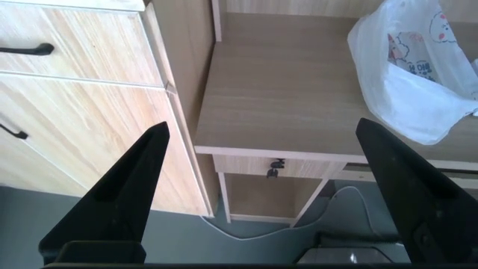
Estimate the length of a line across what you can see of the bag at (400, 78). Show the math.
True size ≈ 21.6 cm
Edges: (366, 102), (456, 41)
Size in pixels = √((456 − 366)² + (102 − 41)²) = 109 px
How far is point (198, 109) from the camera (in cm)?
57.3
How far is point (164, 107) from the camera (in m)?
0.445
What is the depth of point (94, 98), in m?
0.447
